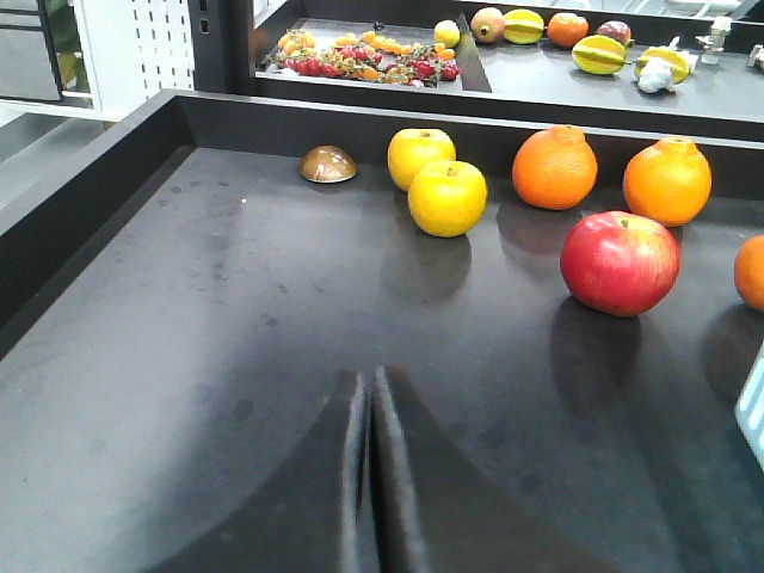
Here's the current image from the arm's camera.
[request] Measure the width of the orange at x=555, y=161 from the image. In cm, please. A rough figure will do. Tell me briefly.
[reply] That'd be about 10 cm.
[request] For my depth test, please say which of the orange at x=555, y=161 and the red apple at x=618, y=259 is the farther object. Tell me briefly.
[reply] The orange is the farther one.
